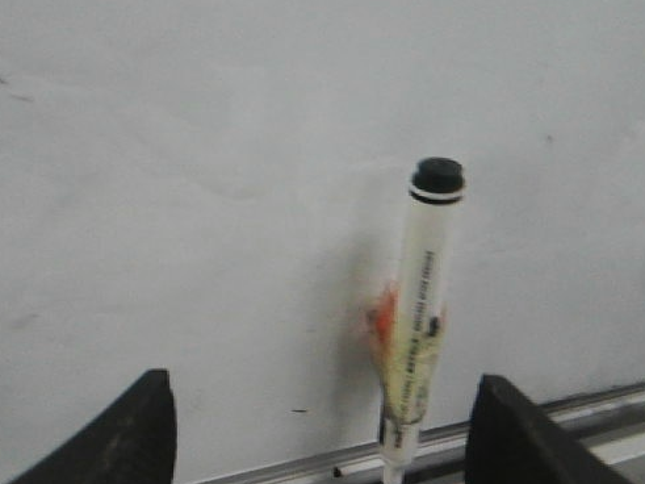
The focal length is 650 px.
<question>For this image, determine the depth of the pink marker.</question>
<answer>There isn't a pink marker in this view.</answer>
<question>Does the camera see the marker at a greater distance than point (639, 307)?</question>
<answer>no</answer>
<question>Quick one: point (160, 459) nearer the lens than point (22, 435)?</question>
<answer>yes</answer>
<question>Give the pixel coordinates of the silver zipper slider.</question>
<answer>I don't see a silver zipper slider.</answer>
